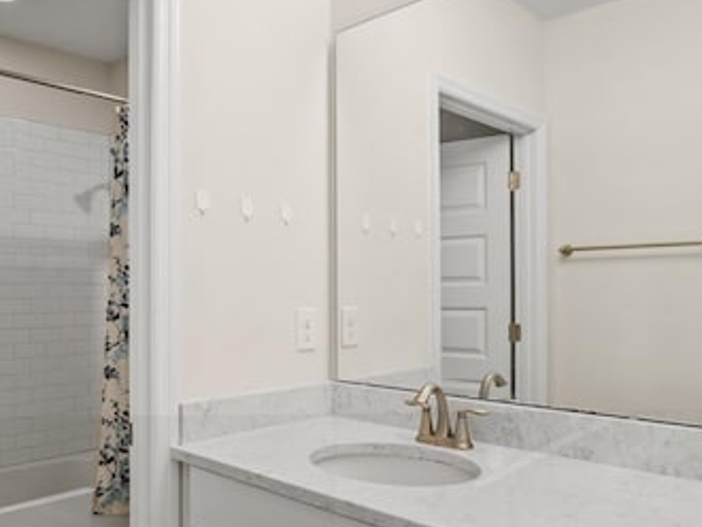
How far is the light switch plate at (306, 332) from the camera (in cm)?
193.0
